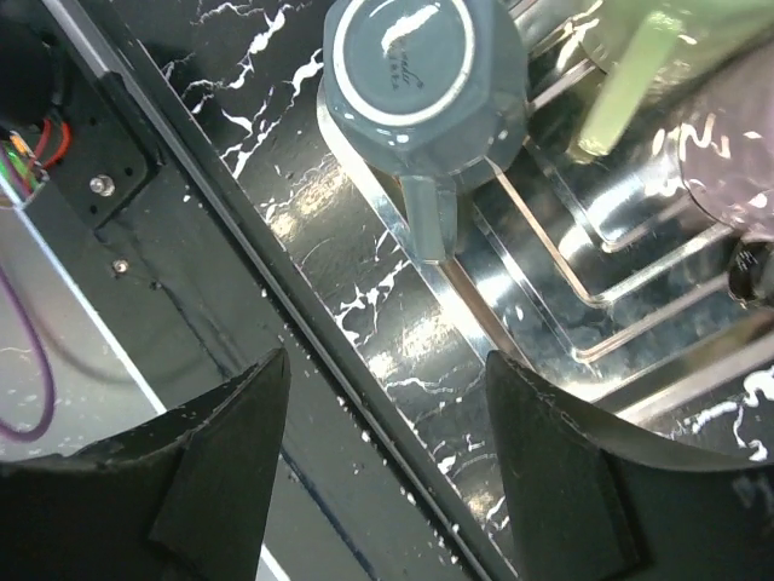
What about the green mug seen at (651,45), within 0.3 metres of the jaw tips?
yes
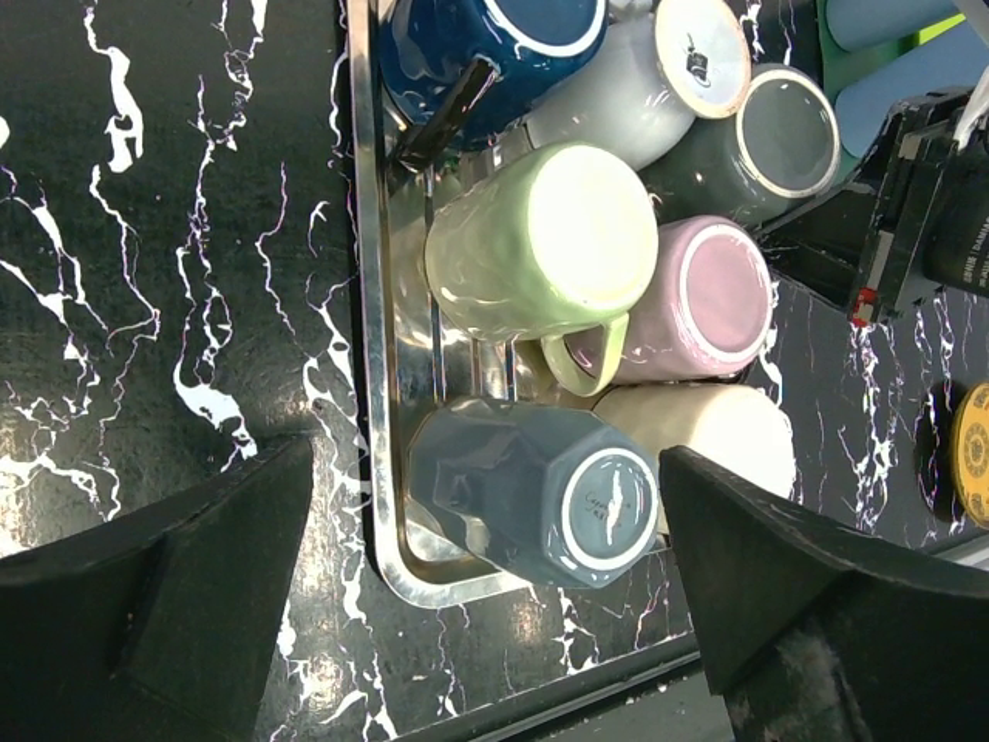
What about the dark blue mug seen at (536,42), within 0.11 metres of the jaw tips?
no
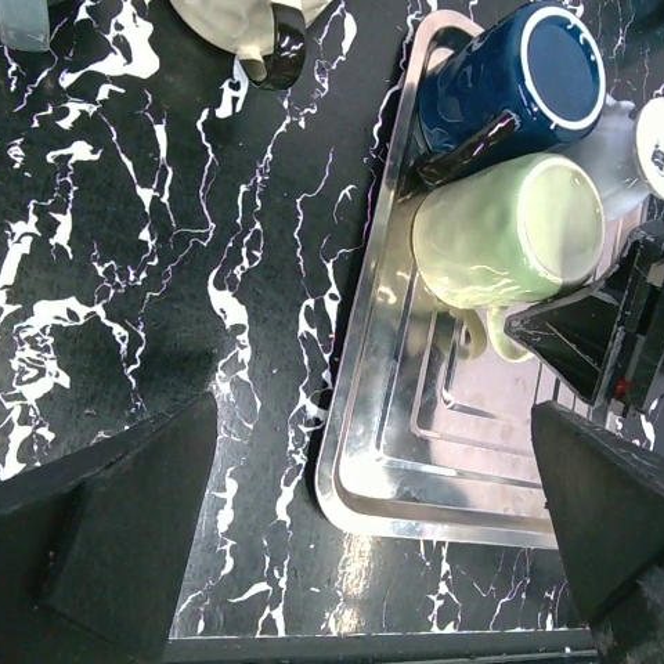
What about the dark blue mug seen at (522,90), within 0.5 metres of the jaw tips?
yes
